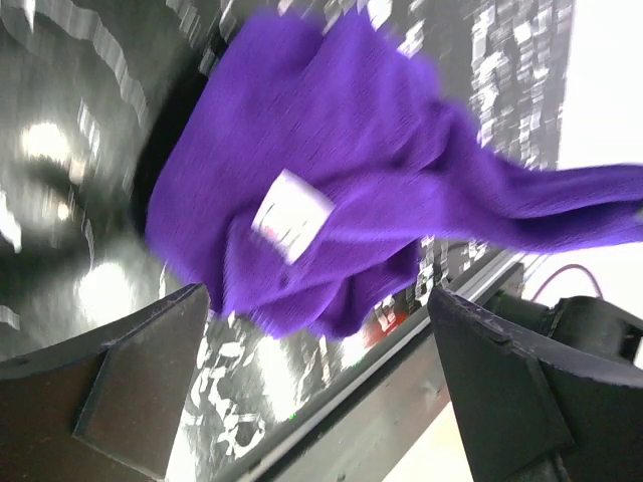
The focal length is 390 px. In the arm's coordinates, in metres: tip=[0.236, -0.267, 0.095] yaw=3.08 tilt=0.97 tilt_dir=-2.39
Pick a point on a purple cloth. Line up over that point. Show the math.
Purple cloth: at (336, 109)
Where the gripper would land: (235, 265)
Offset right in the picture ≈ 0.044 m
Offset up in the picture ≈ 0.073 m
Picture right, in the arm's axes = (cos(yaw), sin(yaw)) = (cos(3.08), sin(3.08)) = (-0.998, 0.062)
Picture up, in the arm's axes = (-sin(yaw), cos(yaw)) = (-0.062, -0.998)
Move = offset right × picture right + offset up × picture up = 0.044 × (-0.998, 0.062) + 0.073 × (-0.062, -0.998) = (-0.048, -0.070) m
Target = tip + move = (0.236, -0.267) + (-0.048, -0.070) = (0.188, -0.337) m
Length of the move = √((-0.048)² + (-0.070)²) = 0.085 m
Already lined up (within 0.02 m)? 0.085 ≥ 0.02, so no
